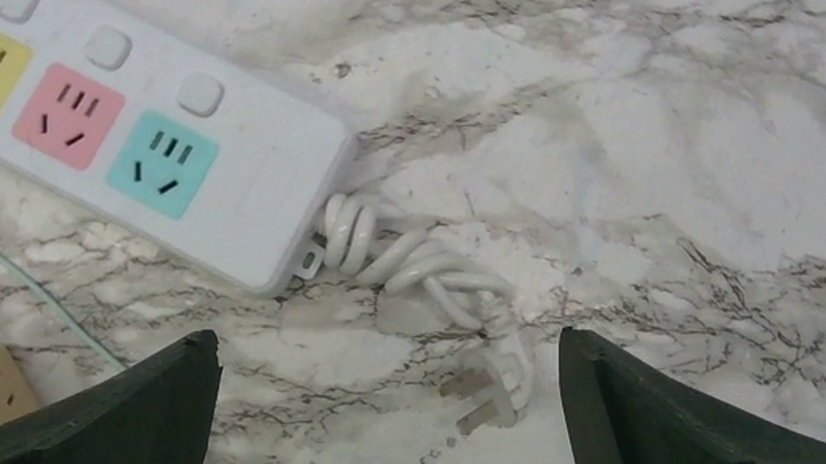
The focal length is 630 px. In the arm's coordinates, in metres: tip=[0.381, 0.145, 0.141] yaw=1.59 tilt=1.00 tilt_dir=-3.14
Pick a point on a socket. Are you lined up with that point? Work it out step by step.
Socket: at (68, 117)
Where the gripper would land, going straight down: (399, 349)
Offset right in the picture: about -0.128 m
Offset up in the picture: about 0.091 m
Picture right, in the arm's axes = (cos(yaw), sin(yaw)) = (cos(1.59), sin(1.59)) = (-0.019, 1.000)
Picture up, in the arm's axes = (-sin(yaw), cos(yaw)) = (-1.000, -0.019)
Move = offset right * picture right + offset up * picture up = -0.128 * (-0.019, 1.000) + 0.091 * (-1.000, -0.019) = (-0.089, -0.130) m
Goal = tip + move = (0.381, 0.145) + (-0.089, -0.130) = (0.292, 0.015) m
Distance to move = sqrt((-0.089)^2 + (-0.130)^2) = 0.158 m
Lined up (within 0.02 m)? 0.158 >= 0.02, so no
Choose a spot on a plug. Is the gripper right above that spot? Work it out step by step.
Plug: at (495, 380)
Where the gripper would land, going straight down: (399, 349)
Offset right in the picture: about 0.038 m
Offset up in the picture: about -0.014 m
Picture right, in the arm's axes = (cos(yaw), sin(yaw)) = (cos(1.59), sin(1.59)) = (-0.019, 1.000)
Picture up, in the arm's axes = (-sin(yaw), cos(yaw)) = (-1.000, -0.019)
Move = offset right * picture right + offset up * picture up = 0.038 * (-0.019, 1.000) + (-0.014) * (-1.000, -0.019) = (0.013, 0.038) m
Goal = tip + move = (0.381, 0.145) + (0.013, 0.038) = (0.394, 0.183) m
Distance to move = sqrt(0.013^2 + 0.038^2) = 0.040 m
Lined up (within 0.02 m)? 0.040 >= 0.02, so no
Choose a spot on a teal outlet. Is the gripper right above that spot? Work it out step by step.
Teal outlet: at (164, 160)
Where the gripper would land, going straight down: (399, 349)
Offset right in the picture: about -0.090 m
Offset up in the picture: about 0.074 m
Picture right, in the arm's axes = (cos(yaw), sin(yaw)) = (cos(1.59), sin(1.59)) = (-0.019, 1.000)
Picture up, in the arm's axes = (-sin(yaw), cos(yaw)) = (-1.000, -0.019)
Move = offset right * picture right + offset up * picture up = -0.090 * (-0.019, 1.000) + 0.074 * (-1.000, -0.019) = (-0.072, -0.091) m
Goal = tip + move = (0.381, 0.145) + (-0.072, -0.091) = (0.309, 0.054) m
Distance to move = sqrt((-0.072)^2 + (-0.091)^2) = 0.116 m
Lined up (within 0.02 m)? 0.116 >= 0.02, so no
